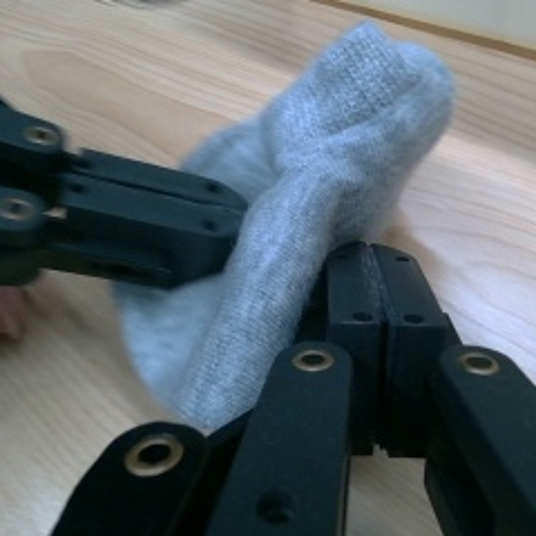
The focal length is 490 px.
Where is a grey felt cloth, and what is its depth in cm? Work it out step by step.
Pixel: (320, 159)
Edge pixels: (148, 380), (392, 42)
Size in pixels = √((392 - 148)² + (380 - 42)²) = 417 px
True size ≈ 7.7 cm
Distance = focal length · true size / size in pixels = 490 · 7.7 / 417 = 9.0 cm
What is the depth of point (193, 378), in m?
0.085
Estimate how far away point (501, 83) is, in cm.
15.8
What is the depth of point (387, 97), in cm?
8.8
